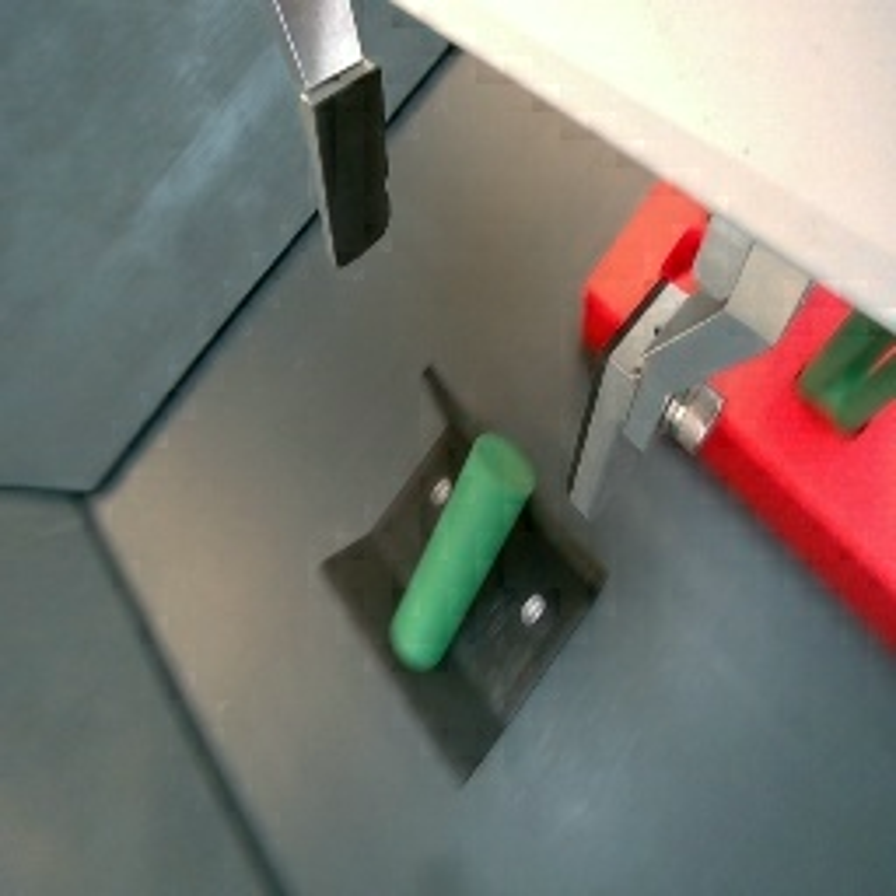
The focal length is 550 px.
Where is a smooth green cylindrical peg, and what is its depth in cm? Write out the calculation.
Pixel: (495, 481)
Edge pixels: (431, 540), (487, 568)
Span in pixels = √((487 − 431)² + (568 − 540)²) = 63 px
Actual span ≈ 3.0 cm
Depth = focal length × actual span / span in pixels = 550 × 3.0 / 63 = 26.2 cm
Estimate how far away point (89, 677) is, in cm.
34.0
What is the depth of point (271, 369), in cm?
39.5
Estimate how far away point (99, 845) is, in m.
0.295
